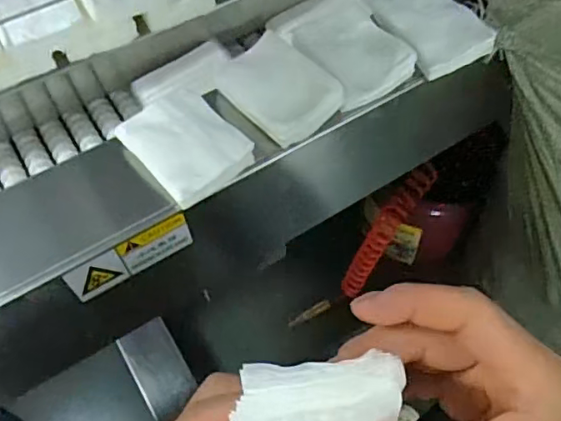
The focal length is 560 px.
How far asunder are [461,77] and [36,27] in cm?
77.5

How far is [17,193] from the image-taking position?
503 millimetres

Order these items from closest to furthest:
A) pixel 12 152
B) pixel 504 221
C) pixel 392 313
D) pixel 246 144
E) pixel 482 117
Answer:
pixel 392 313, pixel 246 144, pixel 12 152, pixel 504 221, pixel 482 117

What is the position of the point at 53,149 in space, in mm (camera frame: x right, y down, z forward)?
(-232, -62, 571)

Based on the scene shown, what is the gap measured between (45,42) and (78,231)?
0.18m

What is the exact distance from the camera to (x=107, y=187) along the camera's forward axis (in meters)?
0.54

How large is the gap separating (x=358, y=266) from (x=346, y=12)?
2.448ft

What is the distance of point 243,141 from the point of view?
1.477 feet

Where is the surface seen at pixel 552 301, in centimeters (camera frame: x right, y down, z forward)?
(41.6, 13.9, 84.9)

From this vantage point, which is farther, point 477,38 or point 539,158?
point 539,158

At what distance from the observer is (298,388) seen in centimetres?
23.2

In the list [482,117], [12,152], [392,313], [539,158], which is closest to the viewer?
[392,313]

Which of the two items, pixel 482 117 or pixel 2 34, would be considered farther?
pixel 482 117

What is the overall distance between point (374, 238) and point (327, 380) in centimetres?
96.7

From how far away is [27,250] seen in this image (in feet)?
1.80

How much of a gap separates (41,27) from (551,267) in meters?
0.69

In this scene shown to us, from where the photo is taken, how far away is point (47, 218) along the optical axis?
21.12 inches

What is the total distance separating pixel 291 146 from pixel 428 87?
2.182ft

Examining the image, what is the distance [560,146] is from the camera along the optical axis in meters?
0.60

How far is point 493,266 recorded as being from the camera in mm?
1001

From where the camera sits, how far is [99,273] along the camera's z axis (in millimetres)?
449

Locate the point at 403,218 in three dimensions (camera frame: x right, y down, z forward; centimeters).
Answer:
(25.5, 1.6, 115.7)
